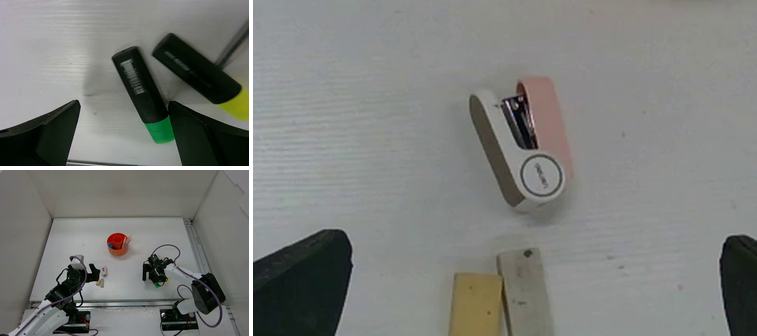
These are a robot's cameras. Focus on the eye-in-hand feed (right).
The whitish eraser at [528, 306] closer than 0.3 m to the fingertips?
yes
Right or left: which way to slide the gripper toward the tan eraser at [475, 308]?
left
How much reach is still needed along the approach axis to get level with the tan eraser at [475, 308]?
about 1.9 in
